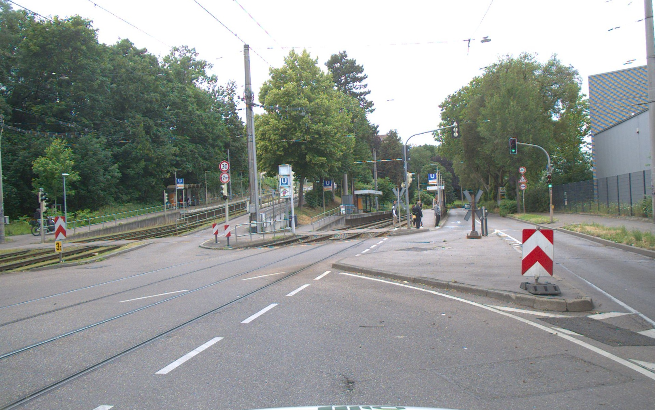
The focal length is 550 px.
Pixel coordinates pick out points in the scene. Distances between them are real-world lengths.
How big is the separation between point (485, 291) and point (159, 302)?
5.80 m

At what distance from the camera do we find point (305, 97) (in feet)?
157

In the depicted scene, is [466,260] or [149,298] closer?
[149,298]

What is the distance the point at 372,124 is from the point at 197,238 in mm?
48284

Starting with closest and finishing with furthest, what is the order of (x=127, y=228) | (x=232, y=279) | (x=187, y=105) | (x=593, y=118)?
(x=232, y=279)
(x=127, y=228)
(x=593, y=118)
(x=187, y=105)

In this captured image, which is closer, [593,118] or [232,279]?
[232,279]

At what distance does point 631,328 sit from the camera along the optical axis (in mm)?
6947

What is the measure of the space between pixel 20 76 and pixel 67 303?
163 feet

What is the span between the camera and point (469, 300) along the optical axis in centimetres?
884

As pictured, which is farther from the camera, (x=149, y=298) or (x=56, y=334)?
(x=149, y=298)

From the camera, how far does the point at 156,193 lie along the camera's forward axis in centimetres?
6828

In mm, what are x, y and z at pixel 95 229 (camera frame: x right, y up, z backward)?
(-18552, -2034, -43007)

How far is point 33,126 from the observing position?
5785 centimetres

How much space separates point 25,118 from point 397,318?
6096 centimetres

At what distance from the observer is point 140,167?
5585 cm

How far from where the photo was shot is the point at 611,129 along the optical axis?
47759mm

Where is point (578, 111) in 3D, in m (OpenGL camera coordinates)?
(28.73, 9.97, -64.34)

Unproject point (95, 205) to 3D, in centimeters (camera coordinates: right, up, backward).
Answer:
(-2253, -33, -5227)

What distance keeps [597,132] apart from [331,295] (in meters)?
51.2

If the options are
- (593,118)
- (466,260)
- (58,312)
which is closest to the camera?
(58,312)

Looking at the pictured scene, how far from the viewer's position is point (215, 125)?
73736mm

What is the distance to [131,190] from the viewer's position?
58.2 meters

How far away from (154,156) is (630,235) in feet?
162
